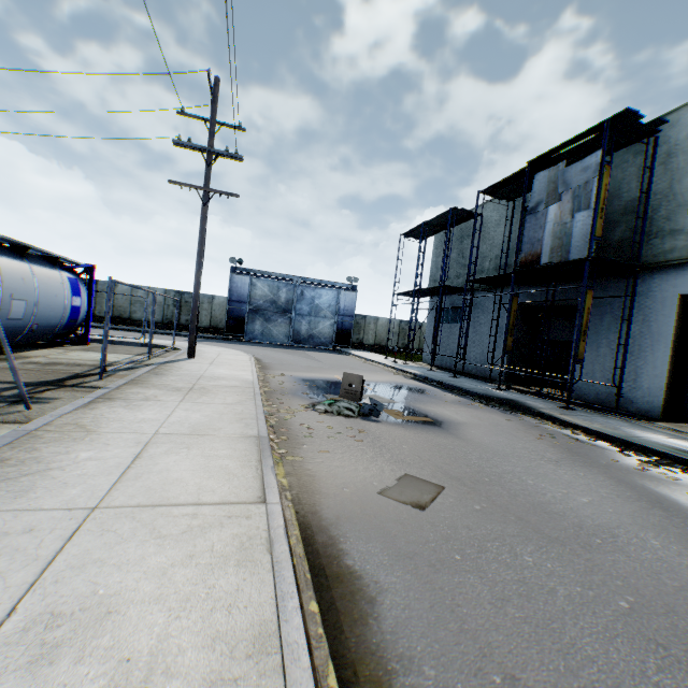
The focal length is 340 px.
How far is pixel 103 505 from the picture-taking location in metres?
2.79

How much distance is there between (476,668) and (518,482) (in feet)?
11.0

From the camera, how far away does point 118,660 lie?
1.59m

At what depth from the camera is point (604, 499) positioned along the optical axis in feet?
15.1

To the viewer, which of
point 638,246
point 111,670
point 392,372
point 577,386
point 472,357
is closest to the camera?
point 111,670

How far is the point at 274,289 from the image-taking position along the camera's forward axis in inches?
1215

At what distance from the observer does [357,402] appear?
9.07 meters

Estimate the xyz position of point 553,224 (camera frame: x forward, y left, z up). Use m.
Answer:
(12.06, -7.33, 4.20)

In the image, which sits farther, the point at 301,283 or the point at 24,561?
the point at 301,283

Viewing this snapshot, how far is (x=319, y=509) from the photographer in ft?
11.5

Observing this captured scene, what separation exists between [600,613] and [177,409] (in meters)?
5.80

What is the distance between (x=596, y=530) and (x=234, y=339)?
28.1 meters

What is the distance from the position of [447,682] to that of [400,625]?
39 cm

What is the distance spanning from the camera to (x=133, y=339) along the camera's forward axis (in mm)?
17500

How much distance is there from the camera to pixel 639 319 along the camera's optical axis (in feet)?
38.5

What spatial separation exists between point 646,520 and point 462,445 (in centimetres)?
263

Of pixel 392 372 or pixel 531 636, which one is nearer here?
pixel 531 636

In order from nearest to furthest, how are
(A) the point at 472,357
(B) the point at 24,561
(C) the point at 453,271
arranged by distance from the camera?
(B) the point at 24,561 < (A) the point at 472,357 < (C) the point at 453,271

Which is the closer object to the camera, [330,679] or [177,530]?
[330,679]

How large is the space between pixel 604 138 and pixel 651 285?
500 cm

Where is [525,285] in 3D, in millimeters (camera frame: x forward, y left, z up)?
(16734, -8812, 2850)

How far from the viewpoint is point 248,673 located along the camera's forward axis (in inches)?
63.1

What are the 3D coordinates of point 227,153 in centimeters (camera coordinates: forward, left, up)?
(1228, 416, 681)
